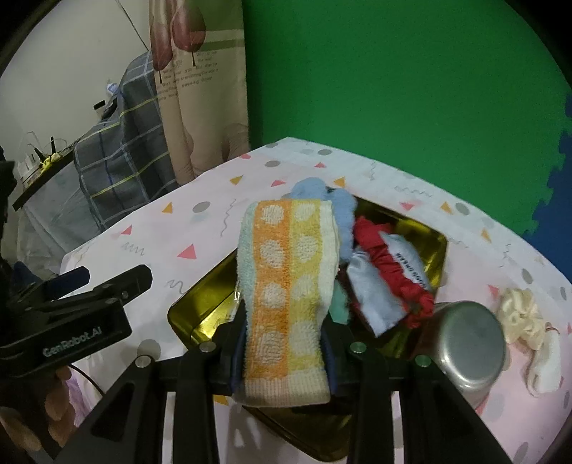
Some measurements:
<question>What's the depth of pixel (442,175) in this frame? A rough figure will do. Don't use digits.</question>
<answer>Thirty-two centimetres.</answer>
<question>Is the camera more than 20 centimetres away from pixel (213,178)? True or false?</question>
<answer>True.</answer>
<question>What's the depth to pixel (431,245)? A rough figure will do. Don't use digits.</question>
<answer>Twenty centimetres.</answer>
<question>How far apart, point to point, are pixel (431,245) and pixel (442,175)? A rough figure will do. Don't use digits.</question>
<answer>Twenty-two centimetres.</answer>
